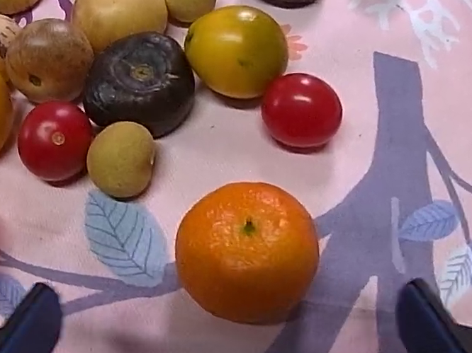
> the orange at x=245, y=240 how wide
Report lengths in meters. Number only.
0.044
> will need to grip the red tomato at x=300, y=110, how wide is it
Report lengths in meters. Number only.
0.031
